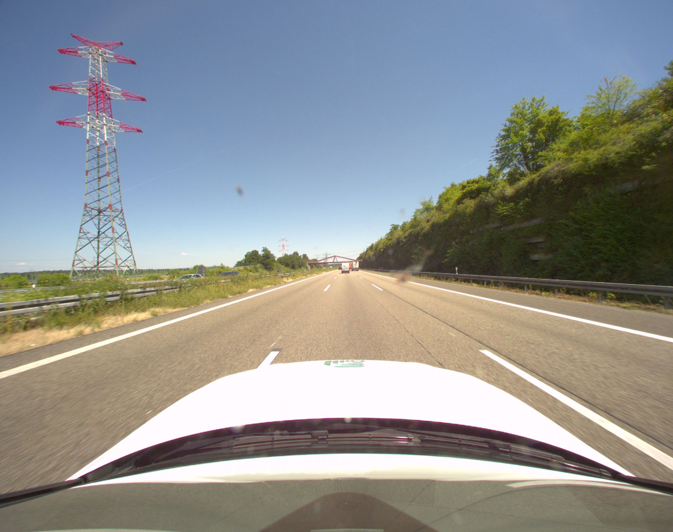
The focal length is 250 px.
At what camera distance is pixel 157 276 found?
5639 centimetres

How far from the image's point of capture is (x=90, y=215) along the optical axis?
2441 inches

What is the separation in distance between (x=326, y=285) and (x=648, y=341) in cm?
1763

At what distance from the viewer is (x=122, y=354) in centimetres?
456

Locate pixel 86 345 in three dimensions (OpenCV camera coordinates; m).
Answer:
(-5.23, 1.63, 5.16)

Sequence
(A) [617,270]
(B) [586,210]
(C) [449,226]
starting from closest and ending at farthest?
(A) [617,270] → (B) [586,210] → (C) [449,226]

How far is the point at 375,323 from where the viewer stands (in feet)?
22.2

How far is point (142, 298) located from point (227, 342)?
7.22 meters

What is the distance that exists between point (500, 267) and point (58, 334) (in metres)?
24.4

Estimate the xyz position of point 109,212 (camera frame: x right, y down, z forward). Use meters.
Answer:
(-58.21, -12.90, 63.21)

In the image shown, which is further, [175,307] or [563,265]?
[563,265]

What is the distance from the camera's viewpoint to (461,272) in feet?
84.1

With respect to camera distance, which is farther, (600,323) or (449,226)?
(449,226)

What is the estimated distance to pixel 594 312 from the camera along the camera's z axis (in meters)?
7.52

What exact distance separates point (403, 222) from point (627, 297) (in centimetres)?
5638

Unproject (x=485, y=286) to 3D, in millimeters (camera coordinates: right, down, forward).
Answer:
(9753, 1463, 16981)

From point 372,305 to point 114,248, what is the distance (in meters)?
78.0

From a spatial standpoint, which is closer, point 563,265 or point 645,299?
point 645,299

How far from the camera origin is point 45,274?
39007 millimetres

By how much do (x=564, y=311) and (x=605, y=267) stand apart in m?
6.75

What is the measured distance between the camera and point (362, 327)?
6297 millimetres

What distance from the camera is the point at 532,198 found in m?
18.3

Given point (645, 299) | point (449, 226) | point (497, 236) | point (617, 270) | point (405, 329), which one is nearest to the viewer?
point (405, 329)
